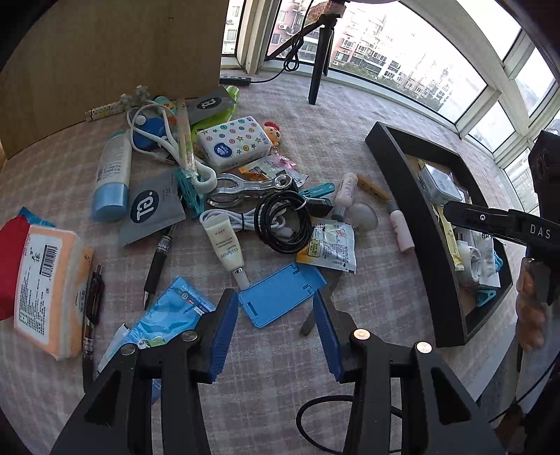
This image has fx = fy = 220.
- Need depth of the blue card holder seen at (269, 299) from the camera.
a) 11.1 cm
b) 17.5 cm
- b
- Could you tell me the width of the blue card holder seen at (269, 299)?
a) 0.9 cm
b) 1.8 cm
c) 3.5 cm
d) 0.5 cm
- c
